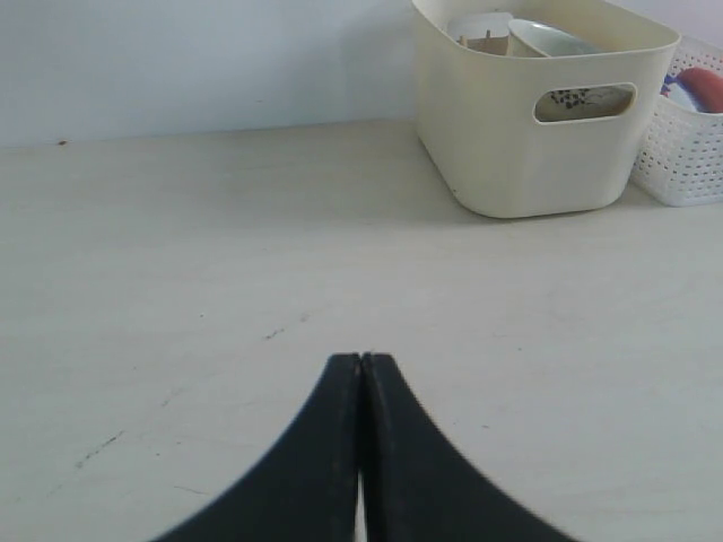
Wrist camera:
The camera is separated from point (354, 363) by 11.0 cm.
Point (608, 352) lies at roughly 35.7 cm from the camera.
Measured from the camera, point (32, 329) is 39.3 cm away.
